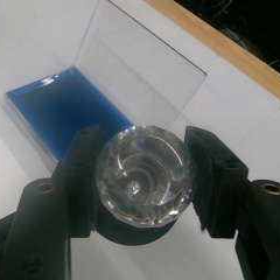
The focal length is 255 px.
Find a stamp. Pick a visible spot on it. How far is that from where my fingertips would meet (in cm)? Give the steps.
Where the fingertips would meet: pixel (142, 154), depth ~ 11.2 cm
Stamp: pixel (144, 175), depth ~ 8.8 cm
Ahead = object depth - fingertip depth = 8.8 - 11.2 = -2.4 cm
Right of the fingertips ~ -0.1 cm
Down from the fingertips ~ 0.6 cm
Straight-line distance = sqrt(ahead**2 + right**2 + down**2) = sqrt((-2.4)**2 + (-0.1)**2 + 0.6**2) = 2.5 cm
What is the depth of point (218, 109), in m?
0.323
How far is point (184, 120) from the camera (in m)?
0.300
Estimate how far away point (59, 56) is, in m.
0.328
